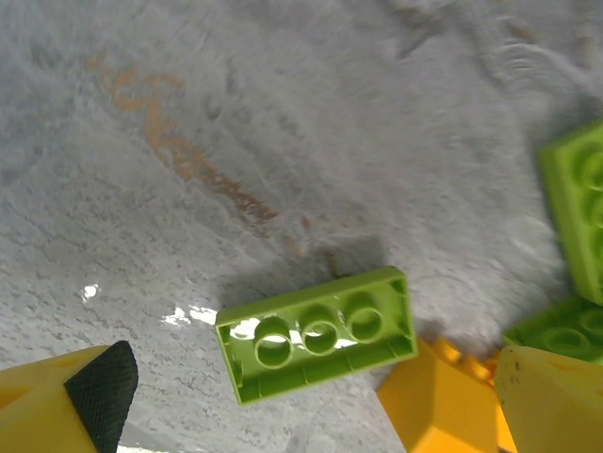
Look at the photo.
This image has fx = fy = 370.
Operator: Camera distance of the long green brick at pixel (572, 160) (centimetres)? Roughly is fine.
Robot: 13 cm
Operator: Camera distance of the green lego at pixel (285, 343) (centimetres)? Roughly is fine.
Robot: 13 cm
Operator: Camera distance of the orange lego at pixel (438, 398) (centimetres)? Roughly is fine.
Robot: 12 cm
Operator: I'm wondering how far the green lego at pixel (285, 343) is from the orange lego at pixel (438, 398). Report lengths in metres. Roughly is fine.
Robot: 0.05 m
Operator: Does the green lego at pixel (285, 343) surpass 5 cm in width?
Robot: no
